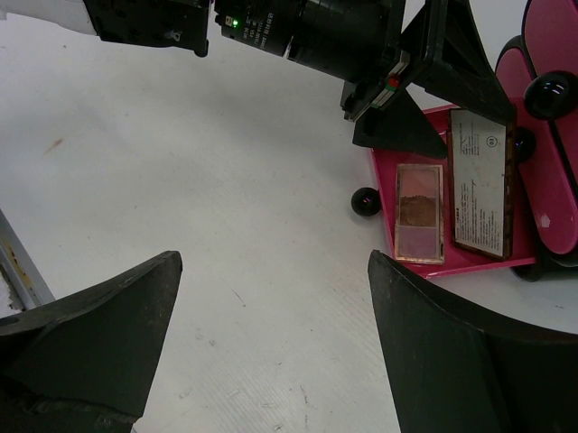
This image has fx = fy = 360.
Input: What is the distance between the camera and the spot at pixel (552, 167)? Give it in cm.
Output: Approximately 24.9 cm.
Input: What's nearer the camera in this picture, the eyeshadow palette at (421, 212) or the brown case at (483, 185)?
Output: The brown case, I think.
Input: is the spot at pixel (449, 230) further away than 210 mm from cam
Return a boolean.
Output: true
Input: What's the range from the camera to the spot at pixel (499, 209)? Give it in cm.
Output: It's roughly 28.0 cm from the lens.
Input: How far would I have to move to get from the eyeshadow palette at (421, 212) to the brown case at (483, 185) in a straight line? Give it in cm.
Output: approx 6.9 cm
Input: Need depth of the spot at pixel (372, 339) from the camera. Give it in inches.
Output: The spot at pixel (372, 339) sits about 13.0 in away.
